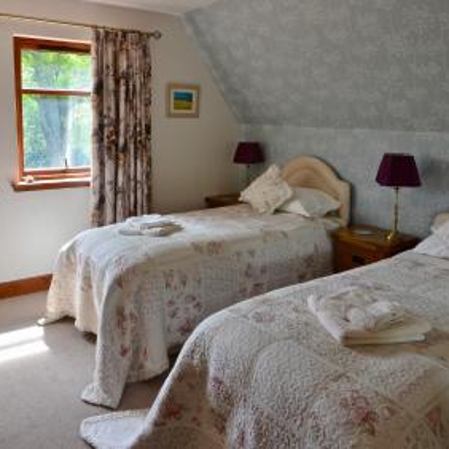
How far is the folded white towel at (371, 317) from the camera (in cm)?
202.7
